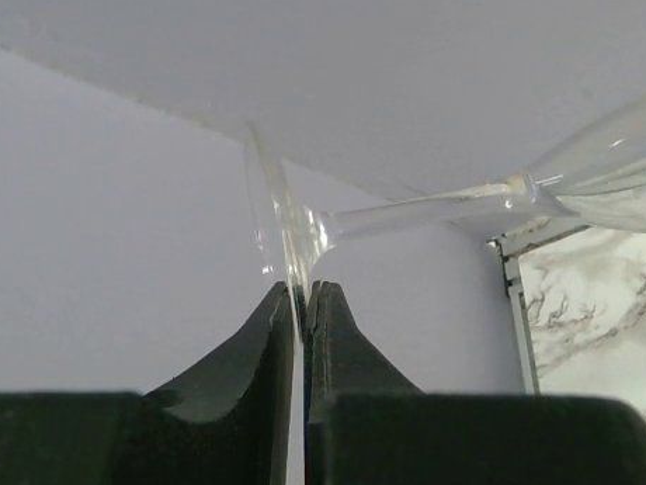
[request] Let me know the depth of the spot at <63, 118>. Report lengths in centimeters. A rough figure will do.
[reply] 39cm
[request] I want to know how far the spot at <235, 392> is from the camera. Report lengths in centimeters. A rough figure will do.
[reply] 8cm
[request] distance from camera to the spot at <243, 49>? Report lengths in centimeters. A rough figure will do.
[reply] 39cm
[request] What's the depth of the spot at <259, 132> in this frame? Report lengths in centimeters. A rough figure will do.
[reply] 48cm
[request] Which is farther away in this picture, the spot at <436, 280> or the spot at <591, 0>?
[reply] the spot at <436, 280>
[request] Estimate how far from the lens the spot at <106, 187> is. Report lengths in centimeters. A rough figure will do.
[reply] 39cm
